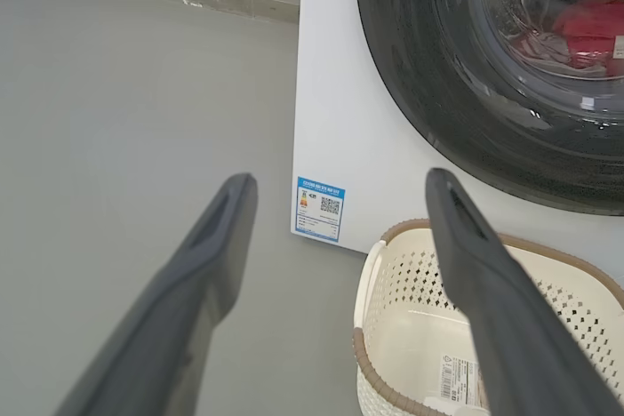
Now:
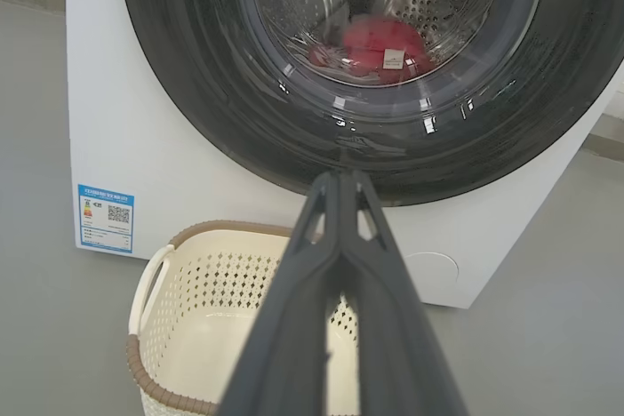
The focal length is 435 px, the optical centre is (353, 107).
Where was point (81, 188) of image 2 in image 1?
[300, 180]
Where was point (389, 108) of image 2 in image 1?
[619, 104]
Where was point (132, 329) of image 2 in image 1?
[357, 322]
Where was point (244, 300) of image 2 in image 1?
[442, 300]
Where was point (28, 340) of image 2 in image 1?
[256, 310]
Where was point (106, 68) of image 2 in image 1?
[327, 67]
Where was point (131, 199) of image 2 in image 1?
[342, 192]
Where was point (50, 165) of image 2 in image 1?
[263, 154]
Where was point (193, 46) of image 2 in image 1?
[412, 44]
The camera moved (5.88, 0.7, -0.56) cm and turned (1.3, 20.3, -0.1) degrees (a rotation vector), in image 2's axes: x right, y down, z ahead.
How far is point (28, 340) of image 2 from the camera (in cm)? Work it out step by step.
Match in image 1: (256, 310)
Lens distortion: too large to triangulate
Estimated depth ≈ 44.5 cm
